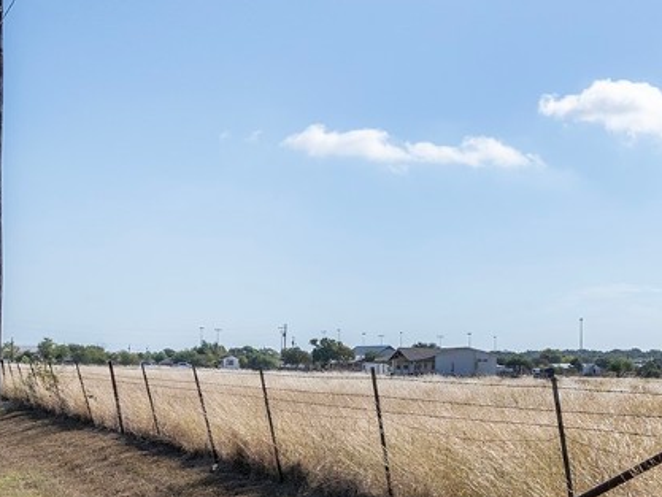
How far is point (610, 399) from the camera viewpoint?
25677mm

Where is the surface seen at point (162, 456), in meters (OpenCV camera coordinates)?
(-2.48, 3.24, 16.42)

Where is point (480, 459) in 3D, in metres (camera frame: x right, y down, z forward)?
(1.48, 2.11, 9.97)

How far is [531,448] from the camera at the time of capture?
33.3ft

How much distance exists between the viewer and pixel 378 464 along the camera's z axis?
11047 mm

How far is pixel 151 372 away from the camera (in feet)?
152

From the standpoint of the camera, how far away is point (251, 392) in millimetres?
21495

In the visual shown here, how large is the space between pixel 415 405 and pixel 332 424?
348 inches

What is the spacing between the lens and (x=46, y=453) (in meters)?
19.3

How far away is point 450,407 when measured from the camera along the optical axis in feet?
70.2

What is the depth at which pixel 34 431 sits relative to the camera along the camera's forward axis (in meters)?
22.8

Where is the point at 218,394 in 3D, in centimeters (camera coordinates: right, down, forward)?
(-221, 309, 2204)

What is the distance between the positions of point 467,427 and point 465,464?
378cm

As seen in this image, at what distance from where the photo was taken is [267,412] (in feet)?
47.6
